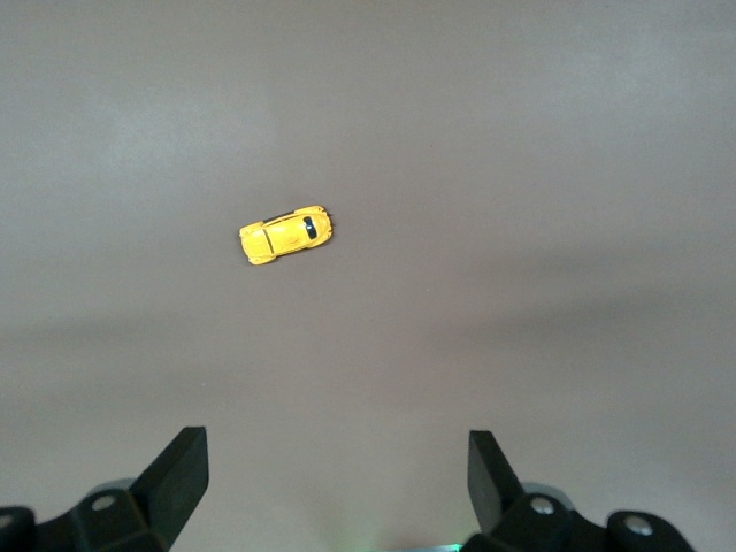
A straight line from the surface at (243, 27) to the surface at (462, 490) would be 639mm long.
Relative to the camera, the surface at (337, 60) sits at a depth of 487mm.
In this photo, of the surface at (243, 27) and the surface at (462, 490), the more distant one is the surface at (462, 490).
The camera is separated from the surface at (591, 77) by 488mm.
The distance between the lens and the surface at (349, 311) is 553mm.
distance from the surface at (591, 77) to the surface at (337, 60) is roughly 281mm
